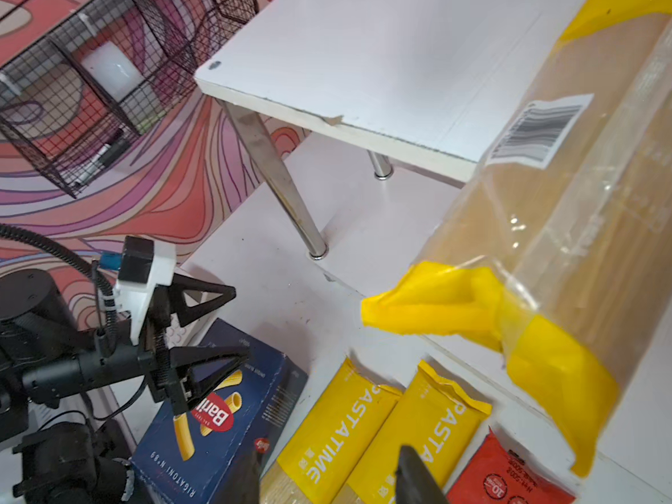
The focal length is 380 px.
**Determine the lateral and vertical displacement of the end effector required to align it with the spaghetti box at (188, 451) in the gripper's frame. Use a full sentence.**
The sideways and vertical offset from the gripper's axis to the spaghetti box at (188, 451) is 15.6 cm left and 33.0 cm down.

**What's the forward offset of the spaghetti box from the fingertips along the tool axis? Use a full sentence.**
The along-axis distance from the fingertips to the spaghetti box works out to 25.5 cm.

